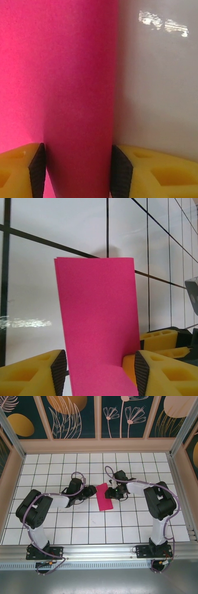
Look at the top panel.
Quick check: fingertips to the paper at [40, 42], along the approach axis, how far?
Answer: 0.010m
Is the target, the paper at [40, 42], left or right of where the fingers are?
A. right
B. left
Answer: B. left
